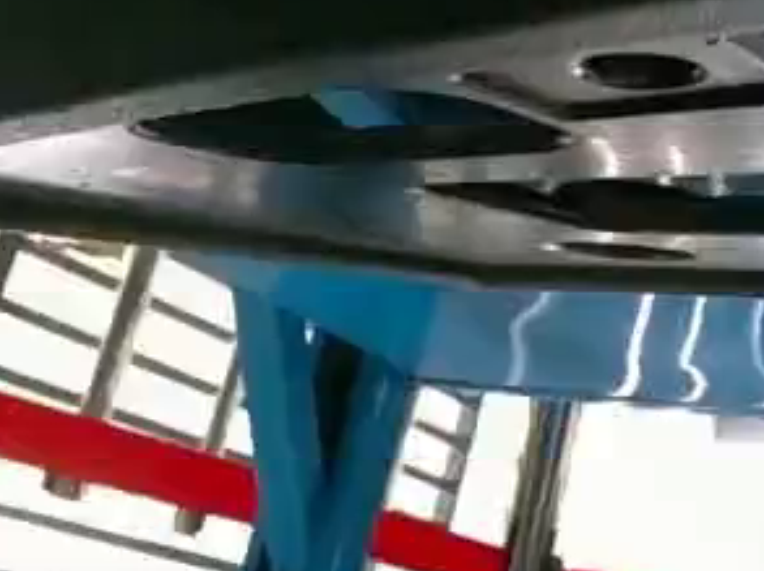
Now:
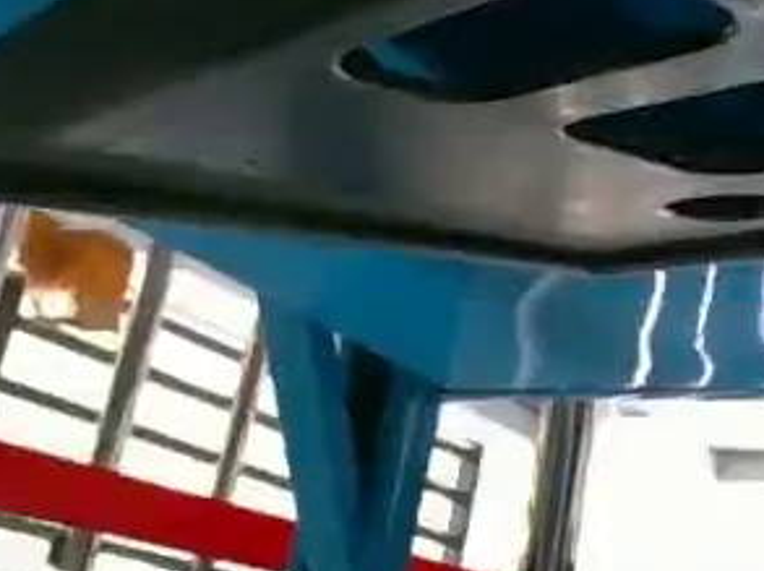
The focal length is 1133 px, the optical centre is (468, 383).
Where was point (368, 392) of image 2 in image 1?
[337, 375]
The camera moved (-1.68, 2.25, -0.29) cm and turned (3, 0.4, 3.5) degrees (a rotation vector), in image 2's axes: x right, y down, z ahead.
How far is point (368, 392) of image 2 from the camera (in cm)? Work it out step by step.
Same point in image 1: (337, 375)
Lens distortion: small
Without the rotation = (337, 375) rotated by (-3, -0.4, -3.5) degrees = (330, 443)
Parallax in y = 443 − 392 = 51 px
Pixels from centre = 443 − 383 = 60 px
Depth = (focal length × move down − pixels from centre × move ahead) ÷ parallax = (1133 × 2.25 − 60 × (-0.29)) ÷ 51 = (2549.25 − (-17.4)) ÷ 51 = 2566.65 ÷ 51 = 50.3 cm
